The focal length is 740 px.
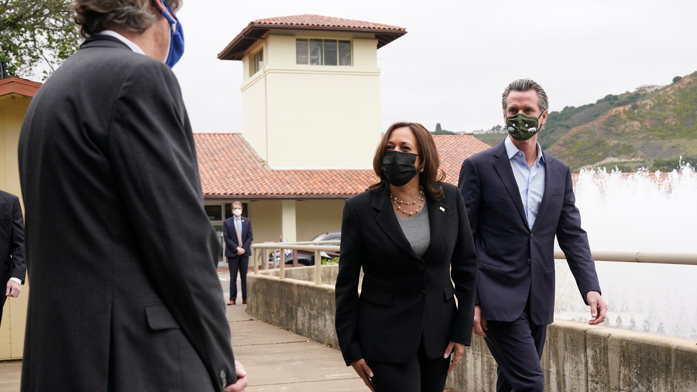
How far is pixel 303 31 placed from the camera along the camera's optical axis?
36250 mm

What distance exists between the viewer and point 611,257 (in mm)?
5305

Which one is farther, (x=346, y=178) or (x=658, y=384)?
(x=346, y=178)

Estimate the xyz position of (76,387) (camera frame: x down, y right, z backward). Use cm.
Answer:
(47, -66, -181)

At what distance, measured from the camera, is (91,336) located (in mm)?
1819

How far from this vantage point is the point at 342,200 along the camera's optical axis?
123 feet

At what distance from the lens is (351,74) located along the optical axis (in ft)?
121

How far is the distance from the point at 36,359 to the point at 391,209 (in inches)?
93.7

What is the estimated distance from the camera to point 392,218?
394cm

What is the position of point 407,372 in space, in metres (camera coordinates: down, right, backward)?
(0.90, 0.30, -3.78)

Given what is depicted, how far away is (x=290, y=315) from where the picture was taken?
11641 millimetres

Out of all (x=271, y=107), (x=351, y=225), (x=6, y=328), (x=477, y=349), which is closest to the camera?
(x=351, y=225)

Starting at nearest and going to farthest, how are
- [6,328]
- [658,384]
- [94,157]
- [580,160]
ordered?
[94,157]
[658,384]
[6,328]
[580,160]

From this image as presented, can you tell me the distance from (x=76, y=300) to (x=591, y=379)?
14.1 feet

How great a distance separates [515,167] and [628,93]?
8094 cm

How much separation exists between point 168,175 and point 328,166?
1413 inches

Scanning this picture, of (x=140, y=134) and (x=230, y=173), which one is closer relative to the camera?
(x=140, y=134)

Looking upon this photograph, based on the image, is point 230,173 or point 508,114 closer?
point 508,114

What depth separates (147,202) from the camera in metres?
1.83

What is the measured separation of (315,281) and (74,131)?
8774 millimetres

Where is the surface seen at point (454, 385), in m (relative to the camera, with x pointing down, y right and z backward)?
(1.75, 0.98, -6.87)

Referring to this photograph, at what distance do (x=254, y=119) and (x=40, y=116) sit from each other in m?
37.9

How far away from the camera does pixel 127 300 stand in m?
1.83
